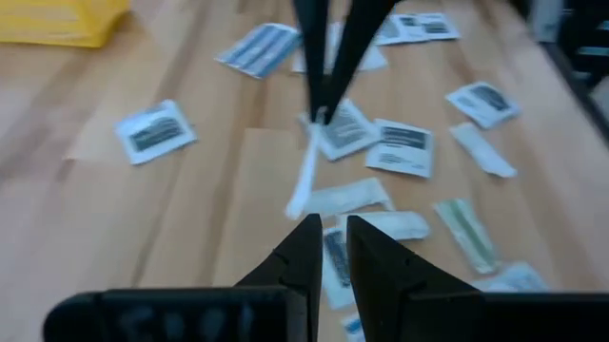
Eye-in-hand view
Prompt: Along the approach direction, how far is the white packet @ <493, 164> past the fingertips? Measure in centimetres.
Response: Around 13.8 centimetres

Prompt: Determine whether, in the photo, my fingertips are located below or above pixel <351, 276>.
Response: Above

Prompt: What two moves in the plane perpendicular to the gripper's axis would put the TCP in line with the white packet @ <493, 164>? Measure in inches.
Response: Right: 5.5 inches, down: 0.9 inches

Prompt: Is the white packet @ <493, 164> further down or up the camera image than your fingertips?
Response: Up

